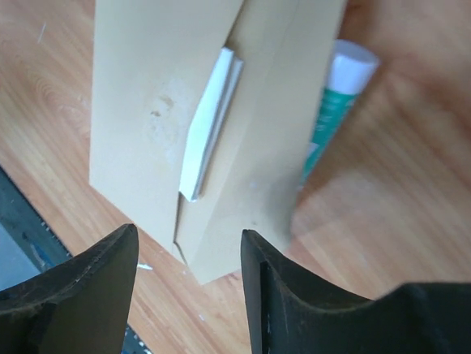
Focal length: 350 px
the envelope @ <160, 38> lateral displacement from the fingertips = left by 1.5 centimetres
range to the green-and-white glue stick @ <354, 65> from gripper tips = 9.0 centimetres
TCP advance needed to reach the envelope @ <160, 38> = 9.3 centimetres
